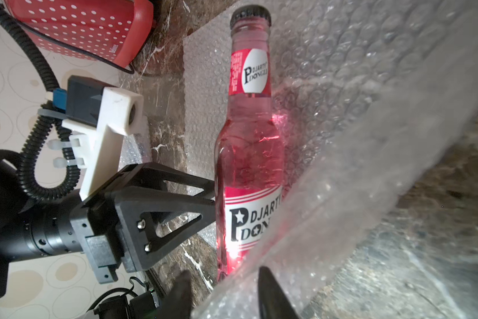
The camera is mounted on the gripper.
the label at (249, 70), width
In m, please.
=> Roughly 0.024 metres.
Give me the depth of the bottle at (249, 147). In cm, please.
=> 12.3 centimetres from the camera.
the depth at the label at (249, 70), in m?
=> Close to 0.117 metres.
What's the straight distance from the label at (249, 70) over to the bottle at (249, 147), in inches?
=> Looks like 1.7 inches.
